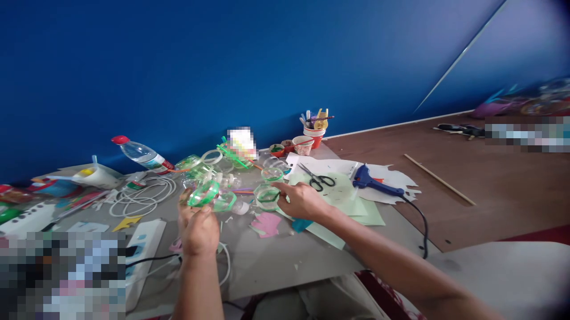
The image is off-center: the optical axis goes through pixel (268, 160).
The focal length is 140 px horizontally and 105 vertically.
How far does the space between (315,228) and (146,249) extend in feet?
1.246

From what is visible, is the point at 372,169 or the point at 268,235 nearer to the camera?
the point at 268,235

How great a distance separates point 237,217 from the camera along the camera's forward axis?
1.218 feet

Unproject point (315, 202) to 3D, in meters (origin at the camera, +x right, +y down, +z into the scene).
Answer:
(0.086, 0.104, 0.262)

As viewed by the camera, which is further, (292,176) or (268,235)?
(292,176)

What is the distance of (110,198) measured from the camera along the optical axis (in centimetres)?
48.7

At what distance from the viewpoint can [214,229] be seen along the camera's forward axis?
260mm

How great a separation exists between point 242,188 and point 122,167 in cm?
50.8

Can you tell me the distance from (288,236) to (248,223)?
0.338ft

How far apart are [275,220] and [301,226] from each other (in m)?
0.063

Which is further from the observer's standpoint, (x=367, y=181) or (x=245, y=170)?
(x=245, y=170)

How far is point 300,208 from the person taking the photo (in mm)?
255

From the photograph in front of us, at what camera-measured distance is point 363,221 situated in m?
0.320

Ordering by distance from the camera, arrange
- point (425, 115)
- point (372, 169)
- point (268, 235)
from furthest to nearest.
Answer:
point (425, 115) → point (372, 169) → point (268, 235)

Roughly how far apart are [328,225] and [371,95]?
0.650 meters

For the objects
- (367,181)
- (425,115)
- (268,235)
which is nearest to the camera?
(268,235)

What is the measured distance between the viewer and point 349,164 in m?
0.456

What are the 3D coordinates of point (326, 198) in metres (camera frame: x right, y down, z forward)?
(0.153, 0.136, 0.375)

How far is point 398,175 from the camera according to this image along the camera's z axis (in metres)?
0.405

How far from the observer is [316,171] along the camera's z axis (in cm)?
45.3

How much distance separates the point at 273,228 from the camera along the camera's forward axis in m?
0.333

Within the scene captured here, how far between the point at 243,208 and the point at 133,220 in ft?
1.212

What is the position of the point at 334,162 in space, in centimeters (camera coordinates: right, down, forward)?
(22.1, 0.8, 47.8)
